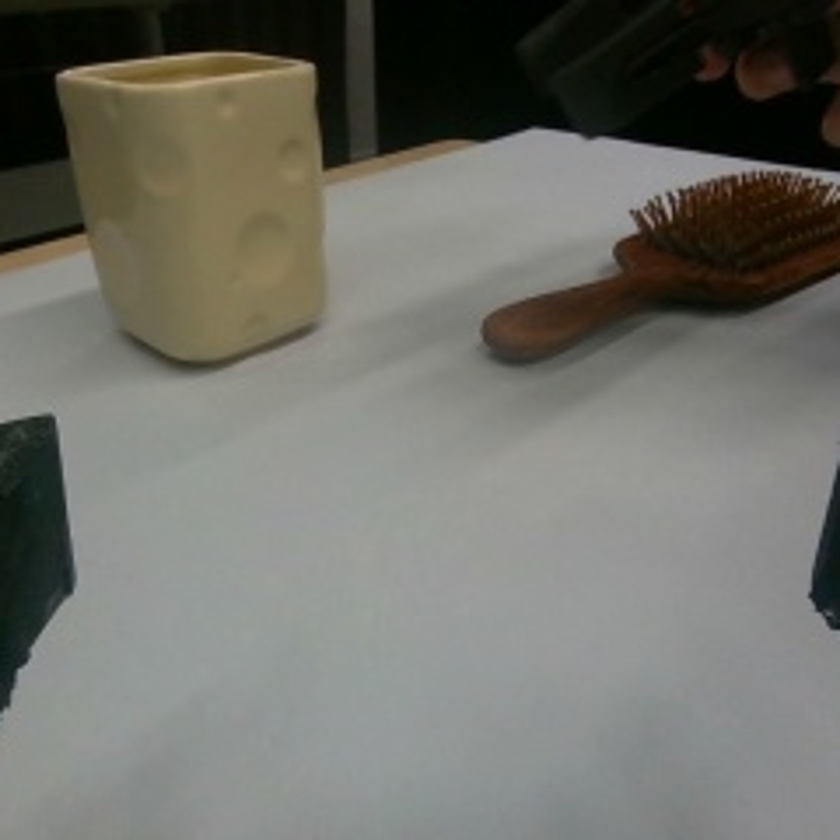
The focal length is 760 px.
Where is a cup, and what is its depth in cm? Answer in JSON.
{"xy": [201, 201], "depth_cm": 28.0}
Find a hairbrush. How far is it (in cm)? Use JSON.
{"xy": [680, 264], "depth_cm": 36.8}
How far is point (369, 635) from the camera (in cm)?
19.4
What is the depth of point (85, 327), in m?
0.362
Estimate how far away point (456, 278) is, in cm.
40.1
